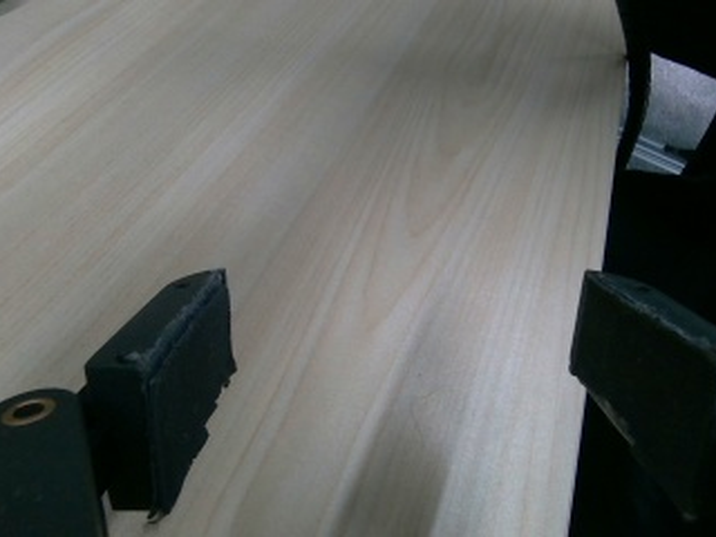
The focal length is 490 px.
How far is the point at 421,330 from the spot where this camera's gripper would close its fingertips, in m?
0.040

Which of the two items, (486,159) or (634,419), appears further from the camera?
(486,159)

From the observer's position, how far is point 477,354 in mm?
149

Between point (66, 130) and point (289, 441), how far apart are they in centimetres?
12.9

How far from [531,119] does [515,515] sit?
16.3 centimetres

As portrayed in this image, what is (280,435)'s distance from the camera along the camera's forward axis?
4.99 inches

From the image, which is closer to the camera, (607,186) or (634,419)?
(634,419)

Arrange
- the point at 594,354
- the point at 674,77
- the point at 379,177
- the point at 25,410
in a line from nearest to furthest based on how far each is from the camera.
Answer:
the point at 25,410
the point at 594,354
the point at 379,177
the point at 674,77

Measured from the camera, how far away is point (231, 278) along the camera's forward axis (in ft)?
0.485

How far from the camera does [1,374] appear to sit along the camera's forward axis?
0.400 feet

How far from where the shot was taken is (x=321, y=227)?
0.537 ft

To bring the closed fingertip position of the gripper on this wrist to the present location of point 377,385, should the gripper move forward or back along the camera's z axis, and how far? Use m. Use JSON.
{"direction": "forward", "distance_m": 0.025}

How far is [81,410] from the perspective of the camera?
0.211ft

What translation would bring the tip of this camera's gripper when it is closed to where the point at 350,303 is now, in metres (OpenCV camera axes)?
(-0.013, 0.003, 0.037)

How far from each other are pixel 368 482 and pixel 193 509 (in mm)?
43

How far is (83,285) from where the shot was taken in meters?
0.138

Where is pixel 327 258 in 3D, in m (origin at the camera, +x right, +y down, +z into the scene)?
(-0.010, -0.003, 0.158)

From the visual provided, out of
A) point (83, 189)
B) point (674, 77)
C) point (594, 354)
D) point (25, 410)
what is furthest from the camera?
point (674, 77)

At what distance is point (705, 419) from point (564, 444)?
81mm

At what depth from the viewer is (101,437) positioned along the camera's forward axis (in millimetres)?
65

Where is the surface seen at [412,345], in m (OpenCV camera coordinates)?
(0.017, 0.023, 0.147)

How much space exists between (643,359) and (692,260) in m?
0.248

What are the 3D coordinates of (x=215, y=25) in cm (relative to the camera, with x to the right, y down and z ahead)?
(-6.2, -10.5, 21.0)

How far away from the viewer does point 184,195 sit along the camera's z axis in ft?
0.527

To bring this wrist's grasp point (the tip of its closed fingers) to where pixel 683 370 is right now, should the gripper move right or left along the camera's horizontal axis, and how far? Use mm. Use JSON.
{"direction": "right", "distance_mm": 37}

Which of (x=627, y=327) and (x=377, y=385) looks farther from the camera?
(x=377, y=385)

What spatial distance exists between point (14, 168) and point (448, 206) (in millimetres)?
145
